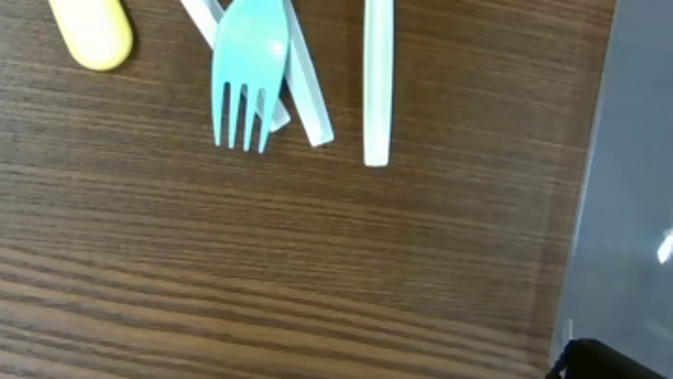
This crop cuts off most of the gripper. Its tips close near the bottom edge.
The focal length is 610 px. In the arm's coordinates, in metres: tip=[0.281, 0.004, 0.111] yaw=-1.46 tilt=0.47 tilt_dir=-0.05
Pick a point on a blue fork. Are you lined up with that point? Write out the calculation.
Blue fork: at (252, 29)
Spot straight below the gripper: (244, 249)
Error right in the picture ≈ 0.001 m
Error up in the picture ≈ 0.076 m
Picture right, in the arm's axes = (cos(yaw), sin(yaw)) = (cos(-1.46), sin(-1.46)) = (0.111, -0.994)
Picture up, in the arm's axes = (-sin(yaw), cos(yaw)) = (0.994, 0.111)
Move = error right × picture right + error up × picture up = 0.001 × (0.111, -0.994) + 0.076 × (0.994, 0.111) = (0.076, 0.007) m
New position = tip + move = (0.281, 0.004) + (0.076, 0.007) = (0.357, 0.011) m
Length of the move = √(0.076² + 0.007²) = 0.076 m
Lined up (within 0.02 m)? 0.076 ≥ 0.02, so no
